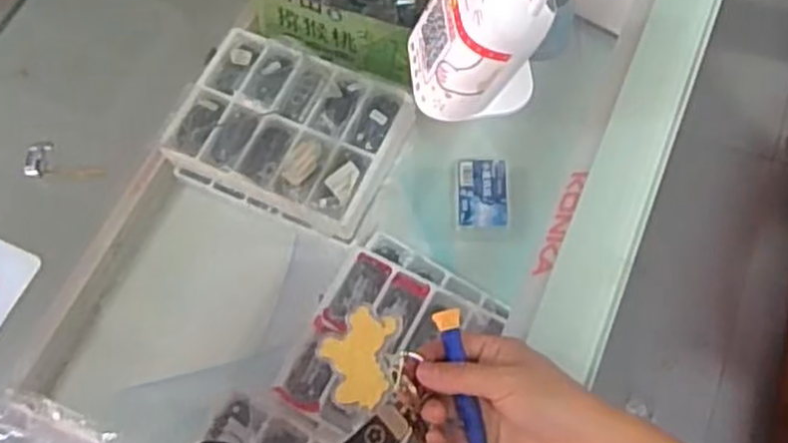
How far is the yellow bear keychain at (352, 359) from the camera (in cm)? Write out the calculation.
Edge pixels: (362, 306), (362, 411)
Actual size ≈ 6.9 cm
Apparent size = 411 − 306 = 105 px
Focal length ≈ 750 px
Depth = focal length × actual size ÷ apparent size = 750 × 6.9 ÷ 105 = 49.3 cm
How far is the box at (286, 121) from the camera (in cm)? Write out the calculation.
Edge pixels: (190, 90), (387, 170)
Actual size ≈ 24.6 cm
Apparent size = √((387 − 190)² + (170 − 90)²) = 213 px
Depth = focal length × actual size ÷ apparent size = 750 × 24.6 ÷ 213 = 86.6 cm
